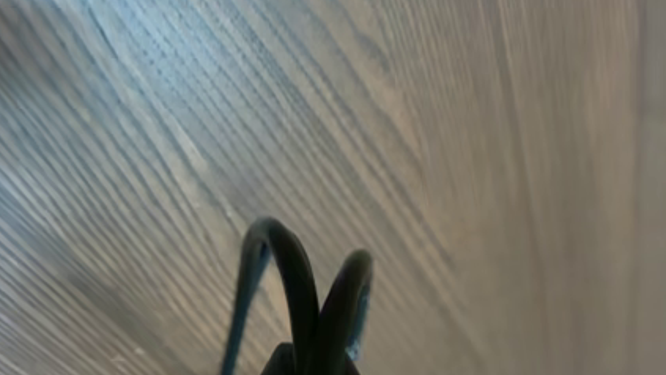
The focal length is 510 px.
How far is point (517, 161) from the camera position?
41.5 cm

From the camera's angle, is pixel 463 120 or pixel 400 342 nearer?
pixel 463 120

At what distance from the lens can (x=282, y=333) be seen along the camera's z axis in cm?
33.0

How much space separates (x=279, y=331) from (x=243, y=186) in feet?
0.36

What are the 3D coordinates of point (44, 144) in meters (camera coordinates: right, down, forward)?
(-0.120, -0.018, 0.209)

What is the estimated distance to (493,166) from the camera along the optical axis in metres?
0.40

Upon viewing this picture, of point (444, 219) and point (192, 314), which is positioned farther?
point (444, 219)

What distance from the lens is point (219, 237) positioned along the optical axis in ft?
0.91

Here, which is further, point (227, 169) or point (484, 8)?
point (484, 8)

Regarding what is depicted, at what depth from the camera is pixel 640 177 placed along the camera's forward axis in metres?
0.56

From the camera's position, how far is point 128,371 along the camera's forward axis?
0.27 m

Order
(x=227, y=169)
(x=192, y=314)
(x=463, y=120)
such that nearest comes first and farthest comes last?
(x=227, y=169) < (x=192, y=314) < (x=463, y=120)

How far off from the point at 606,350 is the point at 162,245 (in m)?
0.68

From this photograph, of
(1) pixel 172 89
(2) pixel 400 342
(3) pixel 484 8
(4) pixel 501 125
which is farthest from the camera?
(2) pixel 400 342

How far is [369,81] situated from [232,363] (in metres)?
0.19

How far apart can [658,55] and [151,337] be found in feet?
1.54

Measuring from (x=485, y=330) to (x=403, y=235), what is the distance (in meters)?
0.18

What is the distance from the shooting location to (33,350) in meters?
0.24

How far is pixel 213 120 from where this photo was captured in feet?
0.82

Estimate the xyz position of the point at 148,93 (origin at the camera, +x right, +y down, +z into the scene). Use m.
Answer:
(-0.082, -0.042, 0.227)

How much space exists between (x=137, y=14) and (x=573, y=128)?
37.3cm

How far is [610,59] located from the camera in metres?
0.44

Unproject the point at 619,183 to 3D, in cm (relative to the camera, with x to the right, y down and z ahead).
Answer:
(29.9, -0.4, 53.9)
